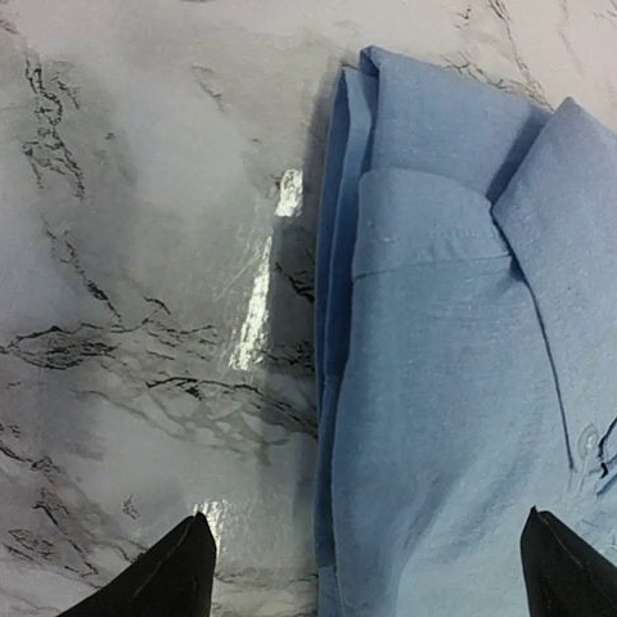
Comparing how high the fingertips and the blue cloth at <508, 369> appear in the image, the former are lower.
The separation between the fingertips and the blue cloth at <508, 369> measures 57 mm.
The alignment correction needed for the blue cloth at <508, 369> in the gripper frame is 37 mm to the right and 29 mm up.
